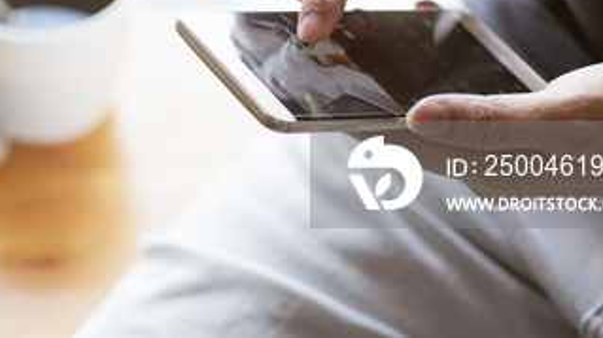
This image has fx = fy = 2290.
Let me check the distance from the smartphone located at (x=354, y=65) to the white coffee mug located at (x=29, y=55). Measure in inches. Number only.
6.0
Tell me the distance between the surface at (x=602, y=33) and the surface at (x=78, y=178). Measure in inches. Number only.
9.3
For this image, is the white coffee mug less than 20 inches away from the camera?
nope
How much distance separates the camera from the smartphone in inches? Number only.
35.5
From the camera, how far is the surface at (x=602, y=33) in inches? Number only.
38.6
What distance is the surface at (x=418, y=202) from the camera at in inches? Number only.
38.1
